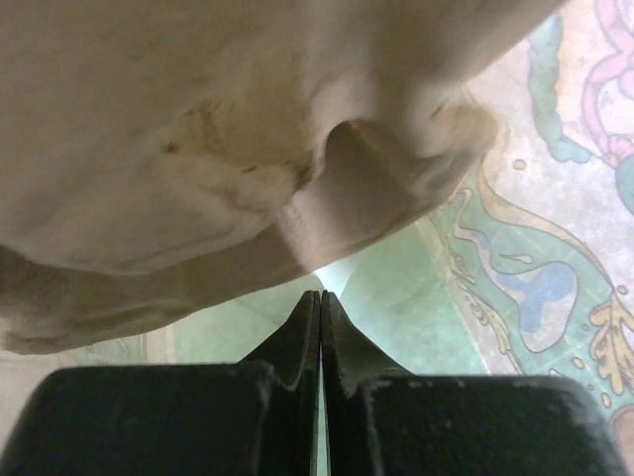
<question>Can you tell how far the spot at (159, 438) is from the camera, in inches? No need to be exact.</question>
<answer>1 in</answer>
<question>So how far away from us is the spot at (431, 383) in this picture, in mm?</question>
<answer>33 mm</answer>
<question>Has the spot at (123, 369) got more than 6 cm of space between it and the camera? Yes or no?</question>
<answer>no</answer>
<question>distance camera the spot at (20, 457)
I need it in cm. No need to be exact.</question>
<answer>3 cm</answer>
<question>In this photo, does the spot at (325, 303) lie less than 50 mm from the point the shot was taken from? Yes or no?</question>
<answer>no</answer>
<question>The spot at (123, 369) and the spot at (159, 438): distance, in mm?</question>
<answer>8 mm</answer>
